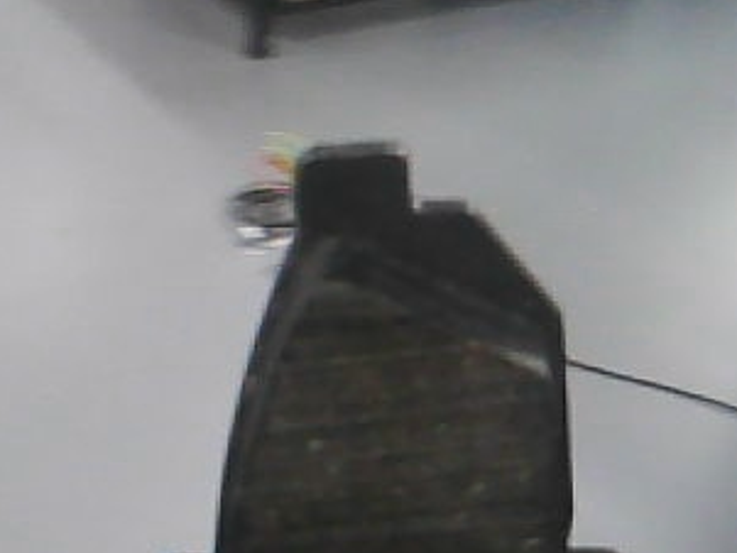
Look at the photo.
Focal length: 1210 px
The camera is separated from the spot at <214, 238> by 219.7 cm.
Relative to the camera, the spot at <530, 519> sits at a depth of 11.2 cm.
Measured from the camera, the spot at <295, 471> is 11.2 cm away.
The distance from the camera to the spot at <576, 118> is 274.8 cm.
